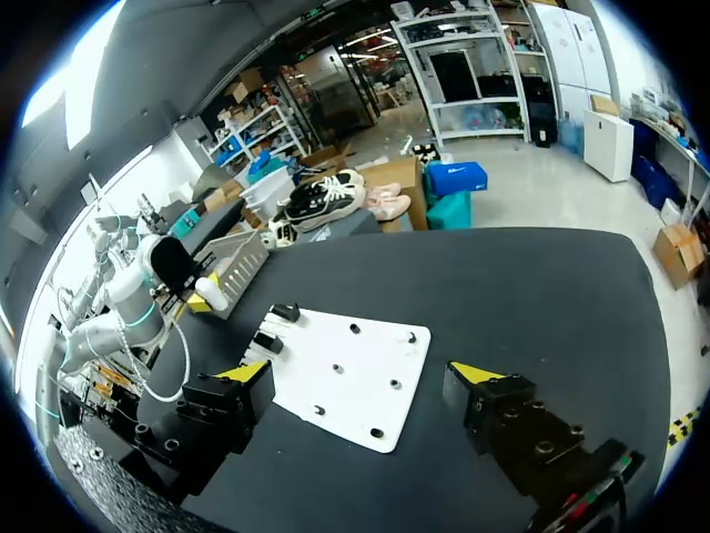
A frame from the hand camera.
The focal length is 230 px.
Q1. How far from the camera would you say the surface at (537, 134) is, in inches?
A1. ~67.2 in

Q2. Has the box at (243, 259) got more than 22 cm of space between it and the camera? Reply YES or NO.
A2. YES

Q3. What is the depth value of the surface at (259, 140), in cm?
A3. ~316.1 cm

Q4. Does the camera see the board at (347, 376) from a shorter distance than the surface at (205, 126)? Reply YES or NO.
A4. YES

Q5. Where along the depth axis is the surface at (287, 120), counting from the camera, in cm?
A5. ~278.7 cm

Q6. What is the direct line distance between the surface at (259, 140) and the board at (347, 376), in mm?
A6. ~4130 mm

